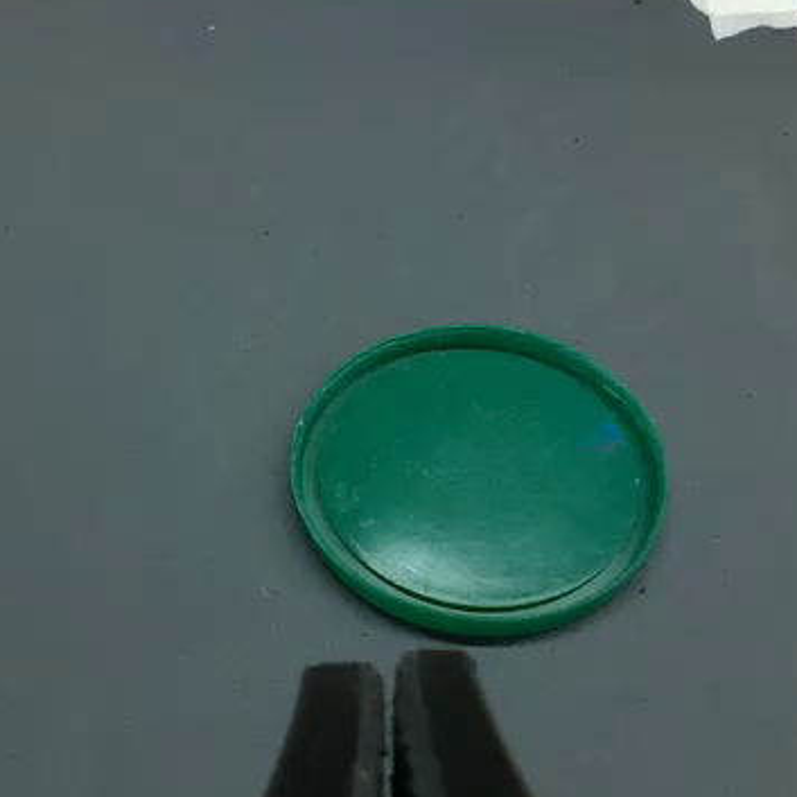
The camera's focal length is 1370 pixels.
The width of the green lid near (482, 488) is 84 mm.
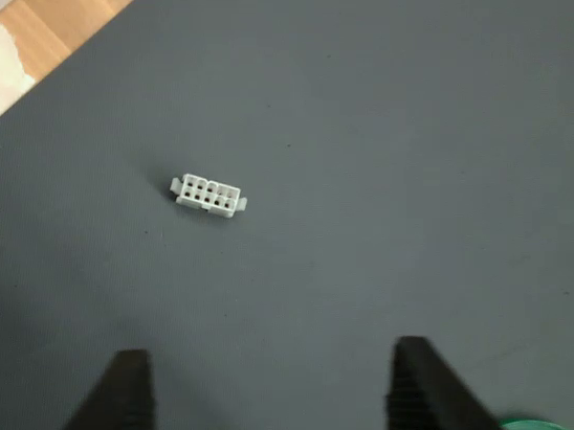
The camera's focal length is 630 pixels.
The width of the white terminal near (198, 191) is 12 mm.
